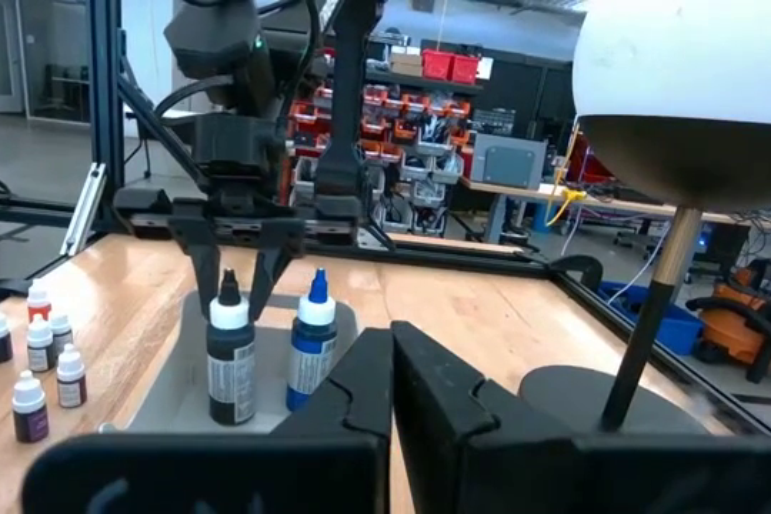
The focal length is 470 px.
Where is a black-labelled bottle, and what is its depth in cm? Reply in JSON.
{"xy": [230, 329], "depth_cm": 31.9}
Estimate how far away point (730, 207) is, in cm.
29.7
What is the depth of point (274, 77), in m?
0.387
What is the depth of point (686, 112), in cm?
25.4
